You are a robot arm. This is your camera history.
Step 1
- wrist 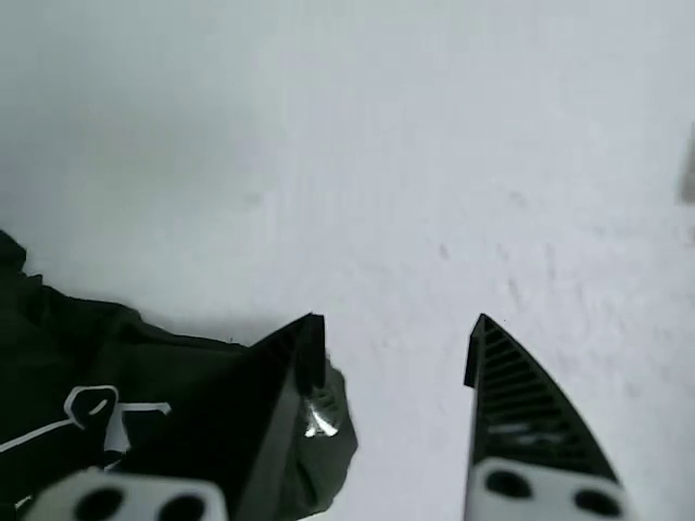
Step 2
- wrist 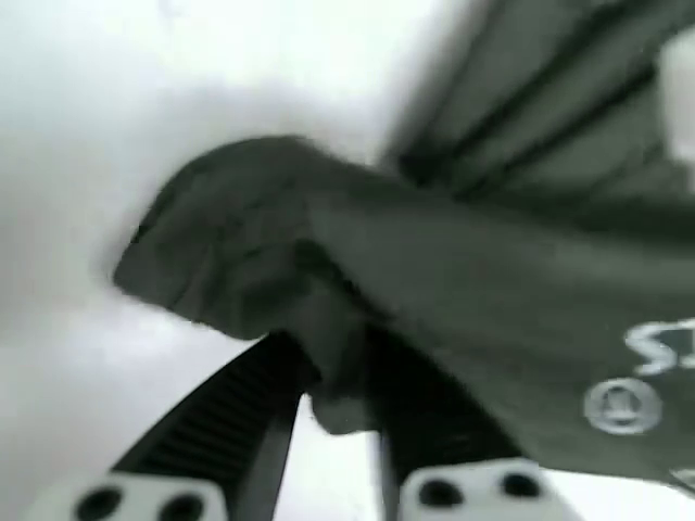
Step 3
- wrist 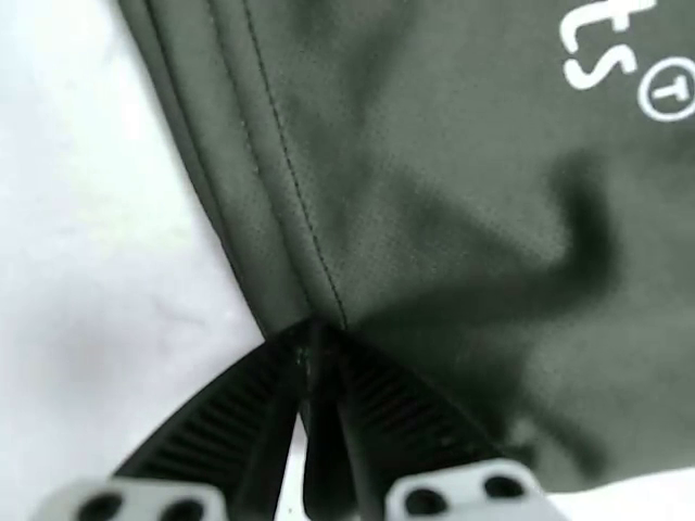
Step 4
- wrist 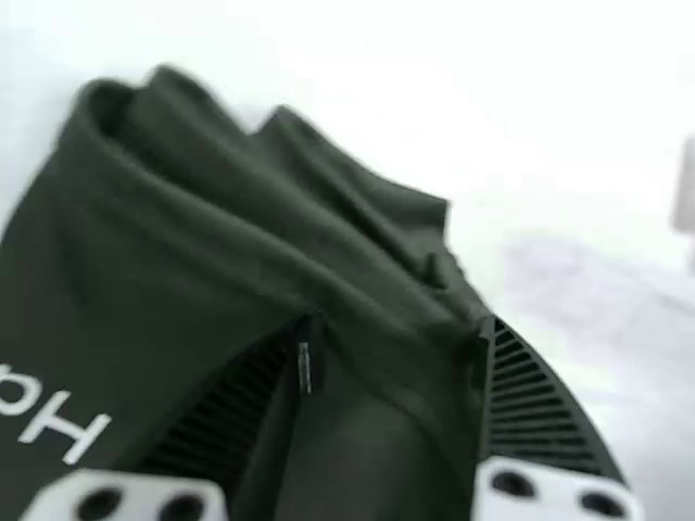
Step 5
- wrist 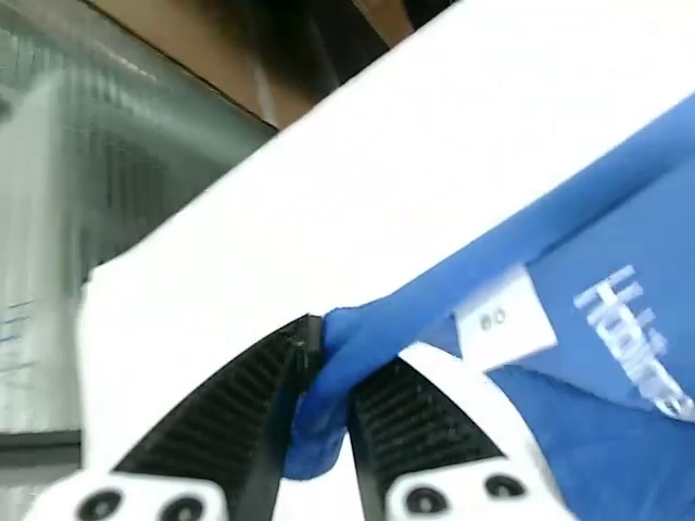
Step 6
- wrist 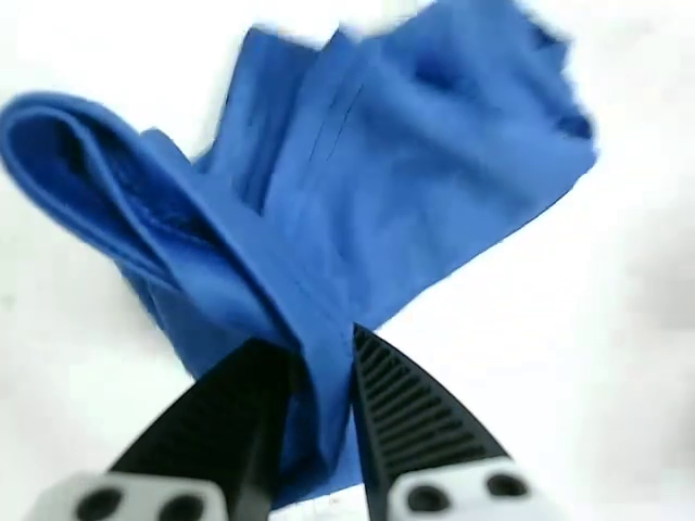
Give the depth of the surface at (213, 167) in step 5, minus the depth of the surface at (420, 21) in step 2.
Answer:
109.9 cm
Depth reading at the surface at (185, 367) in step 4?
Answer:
14.0 cm
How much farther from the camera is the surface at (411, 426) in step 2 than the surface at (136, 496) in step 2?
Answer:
2.1 cm
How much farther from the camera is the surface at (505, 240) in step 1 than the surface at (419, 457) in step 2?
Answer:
16.0 cm
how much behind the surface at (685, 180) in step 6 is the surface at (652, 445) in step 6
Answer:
4.0 cm
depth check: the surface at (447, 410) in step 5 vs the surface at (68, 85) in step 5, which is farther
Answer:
The surface at (68, 85) in step 5
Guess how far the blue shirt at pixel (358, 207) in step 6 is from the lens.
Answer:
20.6 cm
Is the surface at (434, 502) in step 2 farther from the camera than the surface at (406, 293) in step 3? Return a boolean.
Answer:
False
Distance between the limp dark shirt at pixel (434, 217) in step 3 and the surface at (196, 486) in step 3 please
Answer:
7.6 cm
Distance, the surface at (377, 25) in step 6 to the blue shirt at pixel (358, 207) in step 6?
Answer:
7.3 cm
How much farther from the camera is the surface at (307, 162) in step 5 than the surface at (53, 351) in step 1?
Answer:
22.6 cm
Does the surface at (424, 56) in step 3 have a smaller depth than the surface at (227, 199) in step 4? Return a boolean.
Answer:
True
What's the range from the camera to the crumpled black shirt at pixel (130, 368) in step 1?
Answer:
22.9 cm
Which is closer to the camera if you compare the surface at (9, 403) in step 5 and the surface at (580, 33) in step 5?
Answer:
The surface at (580, 33) in step 5
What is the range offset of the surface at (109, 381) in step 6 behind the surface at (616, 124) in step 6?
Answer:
4.7 cm
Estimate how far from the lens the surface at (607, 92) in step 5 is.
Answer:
32.7 cm
